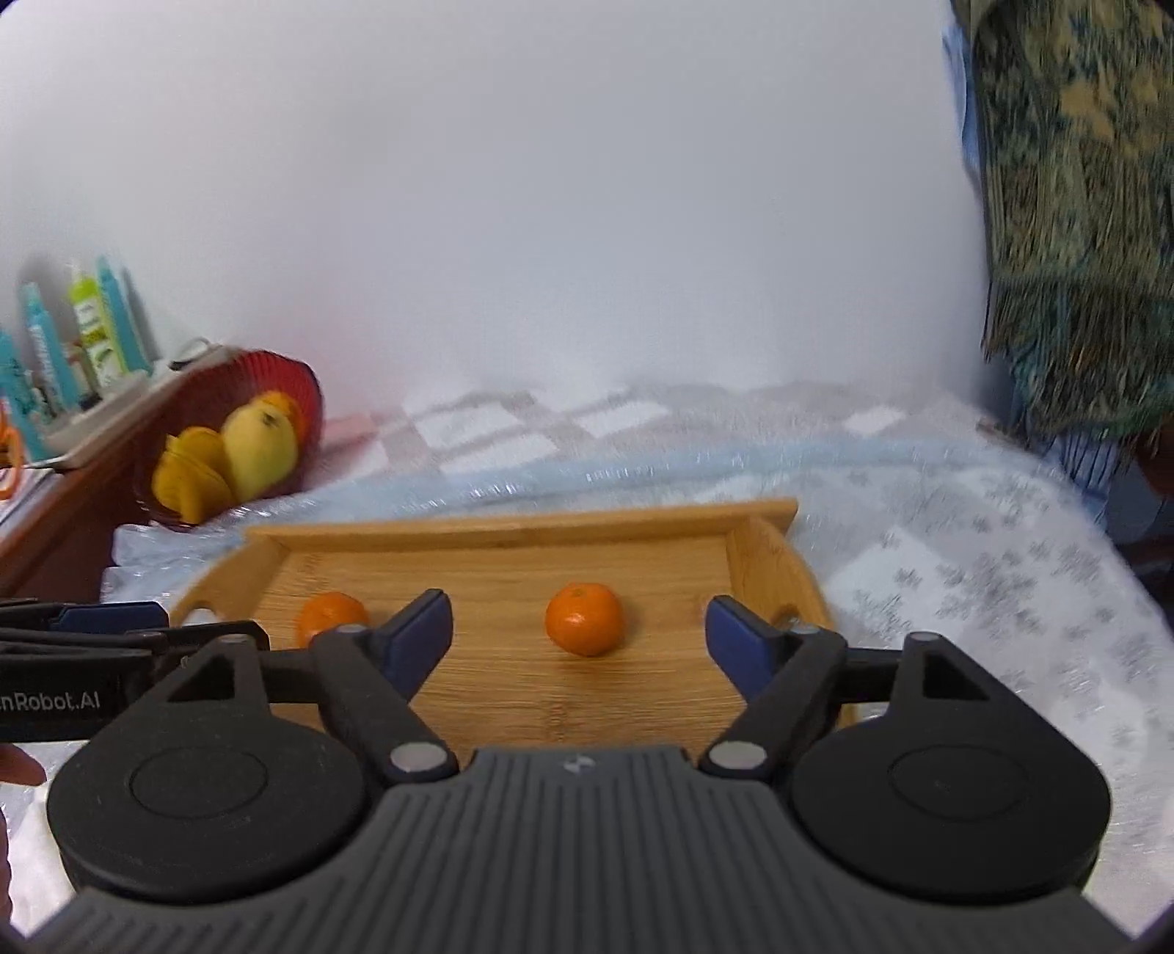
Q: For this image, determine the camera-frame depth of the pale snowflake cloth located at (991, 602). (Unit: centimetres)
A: 23.7cm
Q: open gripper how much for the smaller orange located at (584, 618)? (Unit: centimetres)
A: 3.9cm
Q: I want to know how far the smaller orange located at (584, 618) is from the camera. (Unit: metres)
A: 0.238m
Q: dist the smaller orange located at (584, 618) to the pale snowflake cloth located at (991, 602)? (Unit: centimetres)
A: 22.9cm
